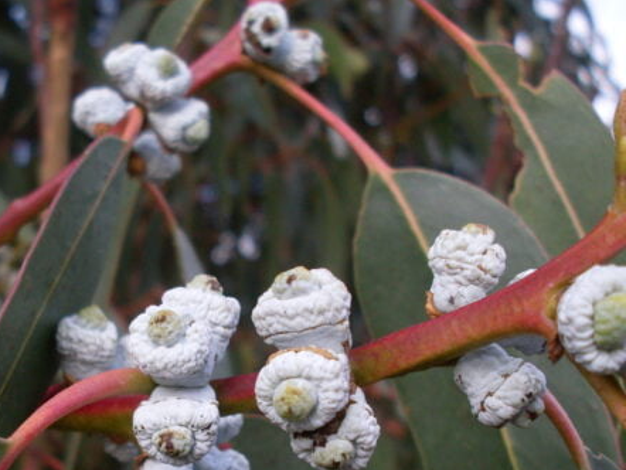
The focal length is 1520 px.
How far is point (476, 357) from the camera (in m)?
0.234
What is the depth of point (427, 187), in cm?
34.0
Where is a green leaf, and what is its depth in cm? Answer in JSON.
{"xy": [50, 293], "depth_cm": 27.2}
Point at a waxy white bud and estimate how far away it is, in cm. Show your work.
Pixel: (305, 310)
Edges: (252, 310), (350, 309)
Apparent size = √((350 − 252)² + (310 − 309)²) = 98 px
True size ≈ 1.5 cm
Depth = focal length × true size / apparent size = 1520 × 1.5 / 98 = 23.3 cm
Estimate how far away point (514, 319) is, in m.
0.224
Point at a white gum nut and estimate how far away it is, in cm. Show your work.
Pixel: (303, 388)
Edges: (257, 402), (349, 371)
Apparent size = √((349 − 257)² + (402 − 371)²) = 97 px
True size ≈ 1.4 cm
Depth = focal length × true size / apparent size = 1520 × 1.4 / 97 = 21.9 cm
